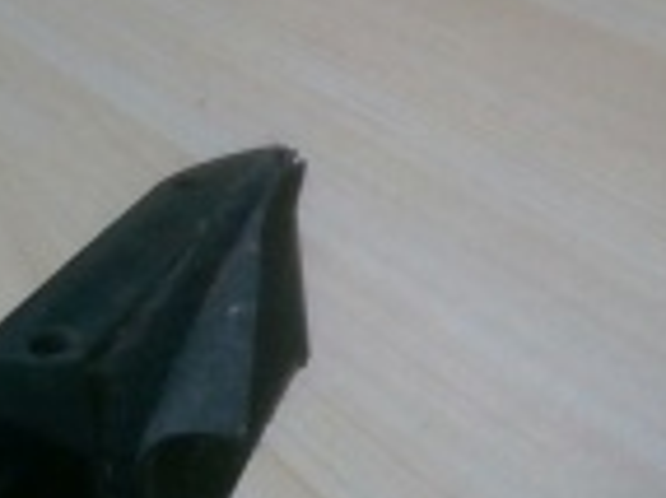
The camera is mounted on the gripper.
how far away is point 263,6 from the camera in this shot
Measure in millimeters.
270
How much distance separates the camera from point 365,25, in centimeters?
25.3
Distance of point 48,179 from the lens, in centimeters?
25.3
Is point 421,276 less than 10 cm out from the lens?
no
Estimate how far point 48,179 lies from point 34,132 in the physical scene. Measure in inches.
0.7
